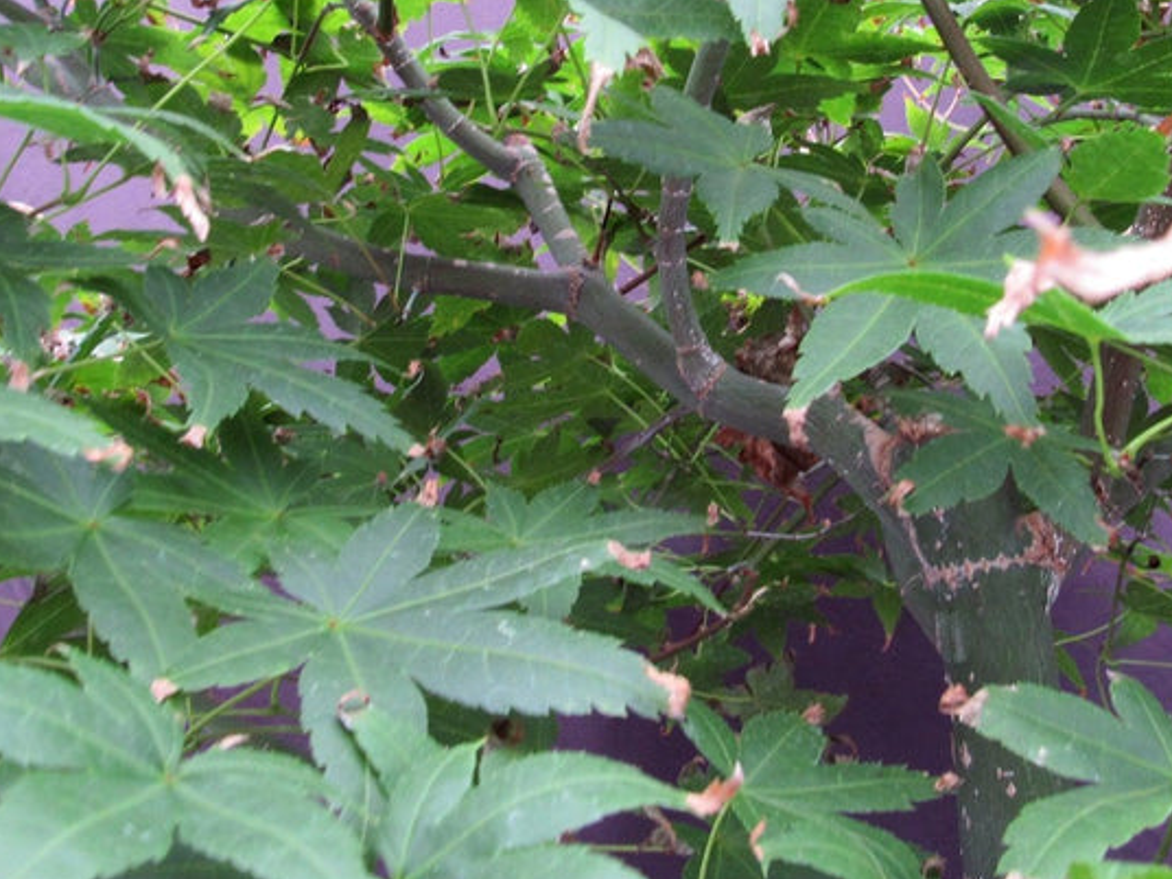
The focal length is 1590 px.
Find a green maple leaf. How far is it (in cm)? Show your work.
Pixel: (418, 633)
Edges: (186, 650), (641, 663)
Size in the image = sqrt((641 - 186)^2 + (663 - 650)^2) = 455 px
Actual size: about 7.0 cm
Distance = focal length * actual size / size in the image = 1590 * 7.0 / 455 = 24.5 cm
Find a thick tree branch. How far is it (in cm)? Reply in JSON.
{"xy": [477, 138], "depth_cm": 32.1}
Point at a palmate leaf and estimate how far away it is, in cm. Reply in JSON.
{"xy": [125, 786], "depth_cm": 19.7}
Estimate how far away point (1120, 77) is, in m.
0.350
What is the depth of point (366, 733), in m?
0.222
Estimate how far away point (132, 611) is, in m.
0.242
